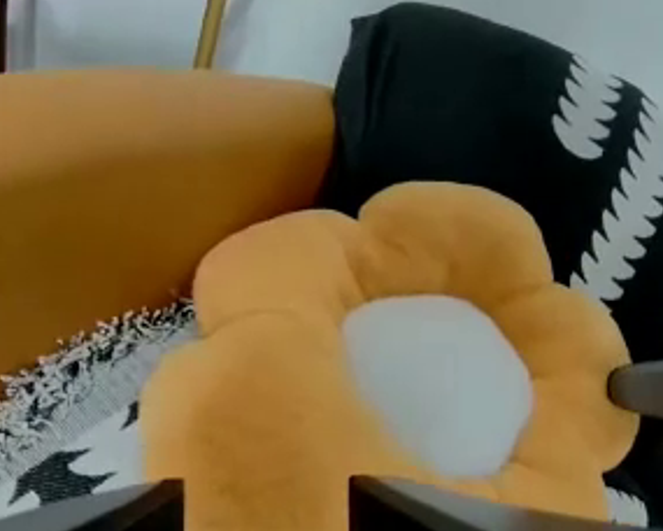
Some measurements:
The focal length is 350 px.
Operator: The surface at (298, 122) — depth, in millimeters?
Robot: About 275 millimeters.
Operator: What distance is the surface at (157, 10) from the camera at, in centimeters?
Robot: About 48.0 centimeters.
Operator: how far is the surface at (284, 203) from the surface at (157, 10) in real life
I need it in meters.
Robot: About 0.489 meters.
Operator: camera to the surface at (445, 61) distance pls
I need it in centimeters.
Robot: About 30.6 centimeters.
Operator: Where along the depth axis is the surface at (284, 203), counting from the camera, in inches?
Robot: About 11.0 inches.
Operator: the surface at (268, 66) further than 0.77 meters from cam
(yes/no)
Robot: No.
